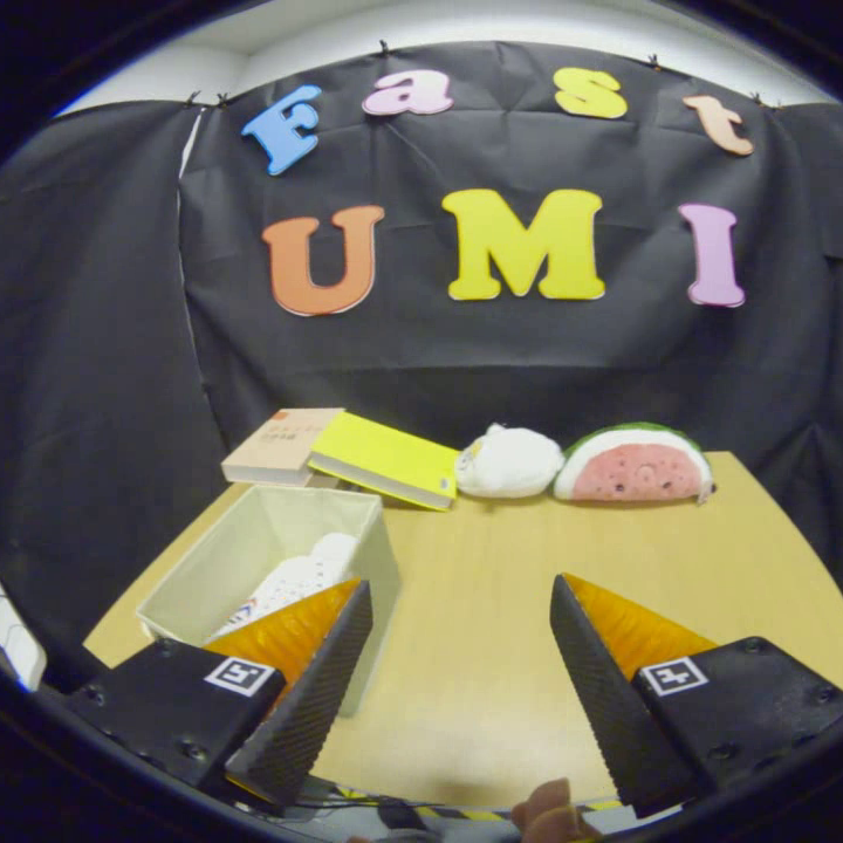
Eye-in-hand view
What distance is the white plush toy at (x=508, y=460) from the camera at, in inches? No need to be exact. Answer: 23
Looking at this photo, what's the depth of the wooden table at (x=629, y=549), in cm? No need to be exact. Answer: 47
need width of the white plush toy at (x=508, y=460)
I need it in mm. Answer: 167
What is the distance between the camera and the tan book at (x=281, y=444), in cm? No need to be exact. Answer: 57
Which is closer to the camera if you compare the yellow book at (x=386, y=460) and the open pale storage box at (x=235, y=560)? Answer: open pale storage box
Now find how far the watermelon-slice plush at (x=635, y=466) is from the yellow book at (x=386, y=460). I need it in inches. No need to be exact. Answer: 16
